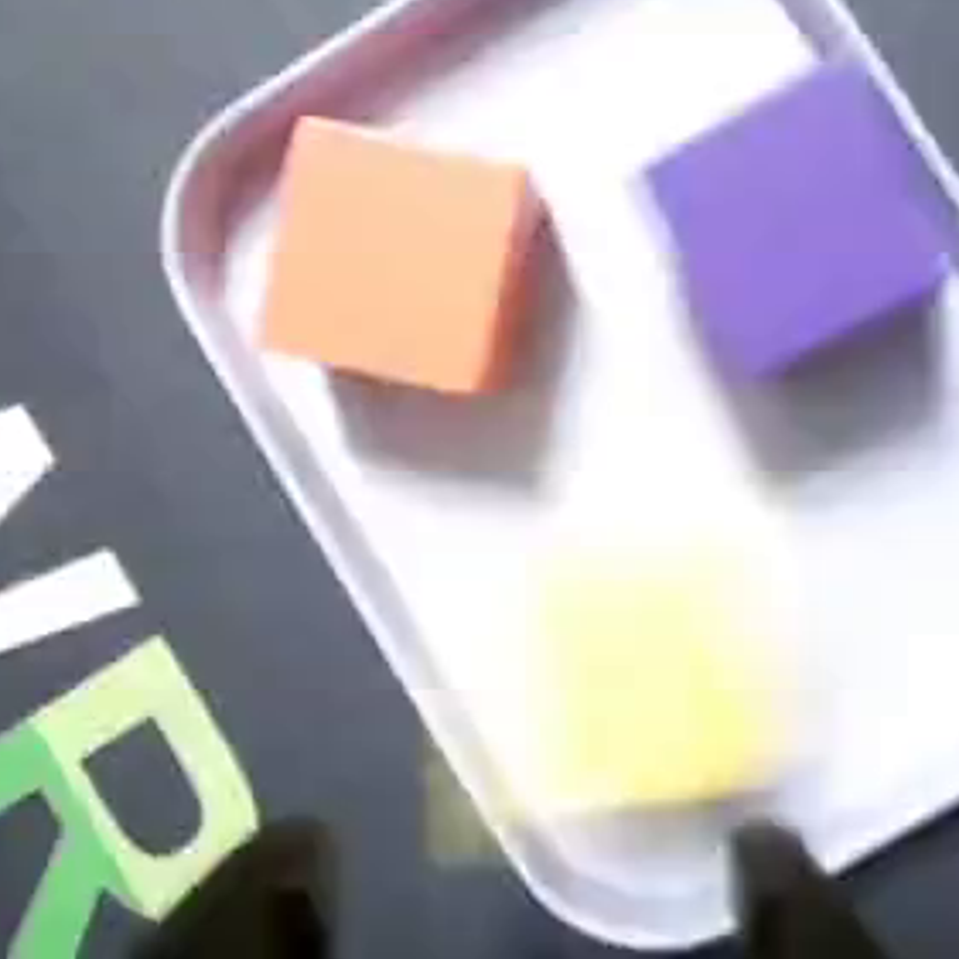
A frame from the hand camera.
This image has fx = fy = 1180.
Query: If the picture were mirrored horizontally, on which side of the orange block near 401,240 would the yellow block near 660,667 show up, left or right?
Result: left
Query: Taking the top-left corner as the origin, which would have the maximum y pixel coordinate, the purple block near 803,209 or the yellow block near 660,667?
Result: the yellow block
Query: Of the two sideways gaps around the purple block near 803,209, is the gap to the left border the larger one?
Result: yes
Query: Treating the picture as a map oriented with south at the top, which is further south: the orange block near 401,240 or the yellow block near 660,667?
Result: the orange block
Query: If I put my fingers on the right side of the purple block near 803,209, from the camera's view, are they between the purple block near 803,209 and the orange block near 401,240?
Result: no
